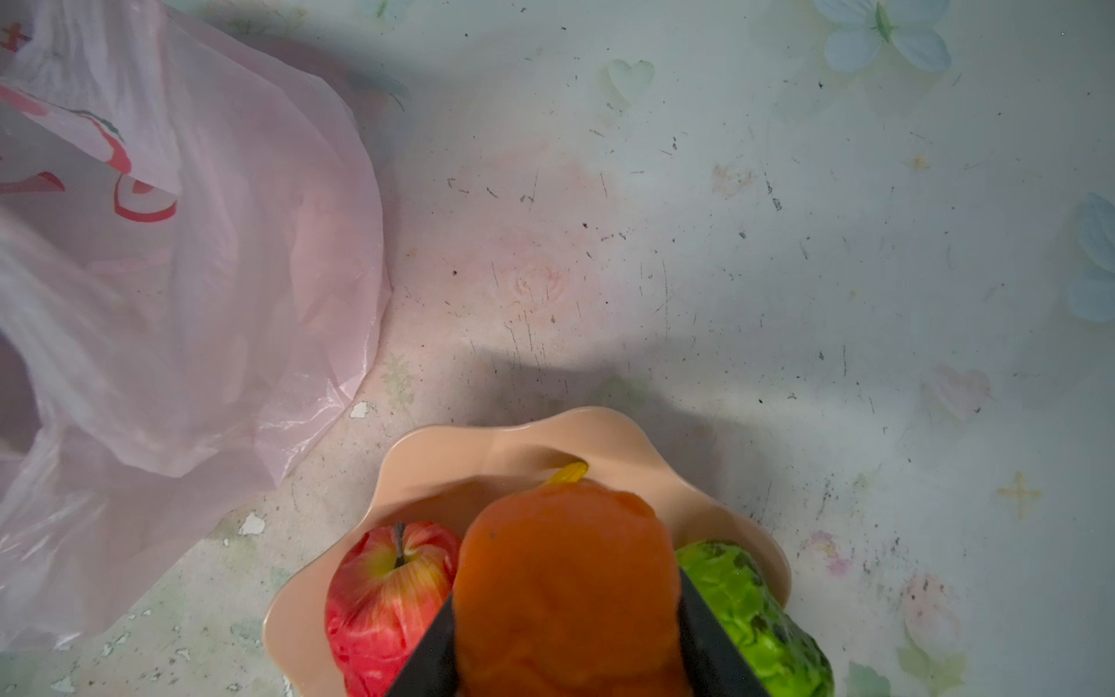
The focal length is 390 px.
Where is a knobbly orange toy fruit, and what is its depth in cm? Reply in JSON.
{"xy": [567, 589], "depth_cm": 7.2}
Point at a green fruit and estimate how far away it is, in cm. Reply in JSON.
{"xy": [784, 654], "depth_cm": 13.4}
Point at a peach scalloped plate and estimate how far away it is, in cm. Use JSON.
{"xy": [450, 468], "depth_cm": 20.8}
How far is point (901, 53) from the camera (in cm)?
28.8
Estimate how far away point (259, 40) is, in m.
0.302
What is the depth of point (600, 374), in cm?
26.2
